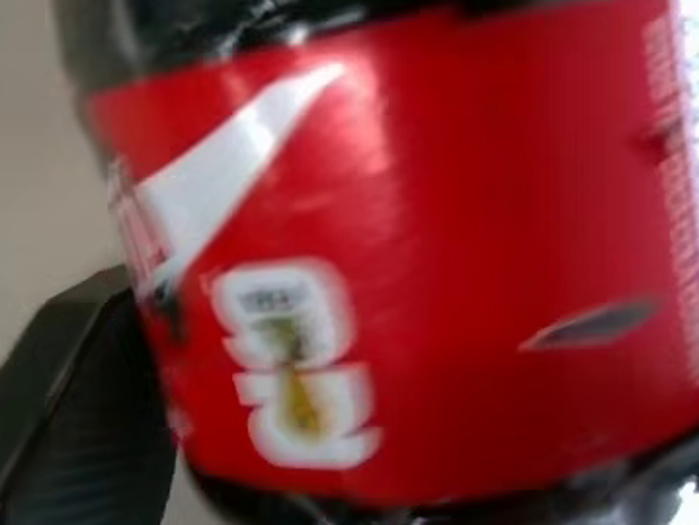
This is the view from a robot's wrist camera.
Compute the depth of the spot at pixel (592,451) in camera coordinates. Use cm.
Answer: 6.1
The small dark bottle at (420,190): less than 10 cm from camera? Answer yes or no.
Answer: Yes
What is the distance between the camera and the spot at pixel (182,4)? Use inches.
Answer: 2.2
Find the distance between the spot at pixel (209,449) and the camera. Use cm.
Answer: 6.8
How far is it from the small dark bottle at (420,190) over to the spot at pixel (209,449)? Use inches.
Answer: 1.1
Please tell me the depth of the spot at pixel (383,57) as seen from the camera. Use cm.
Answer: 5.8
